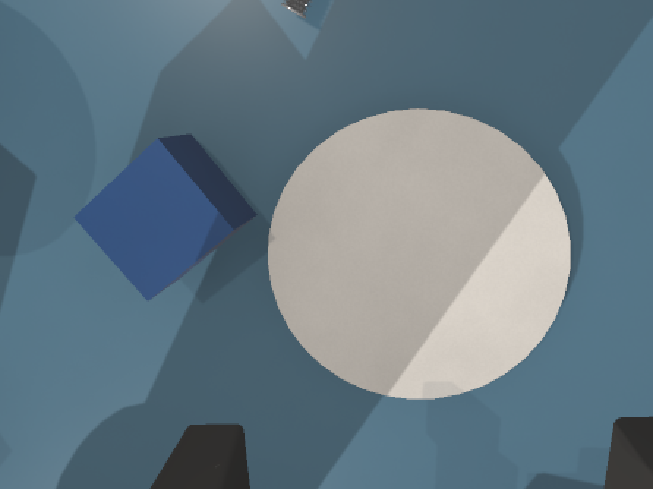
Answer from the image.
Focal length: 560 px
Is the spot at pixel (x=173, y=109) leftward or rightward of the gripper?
I'd say left.
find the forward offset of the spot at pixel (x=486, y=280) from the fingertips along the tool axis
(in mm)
88 mm.
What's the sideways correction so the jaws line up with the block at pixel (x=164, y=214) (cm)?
Should be 7 cm left.
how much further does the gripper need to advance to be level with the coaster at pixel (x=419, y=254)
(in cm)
9 cm more.
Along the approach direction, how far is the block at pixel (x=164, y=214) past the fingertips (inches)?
Close to 3 in.
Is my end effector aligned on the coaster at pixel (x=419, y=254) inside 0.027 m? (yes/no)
Yes
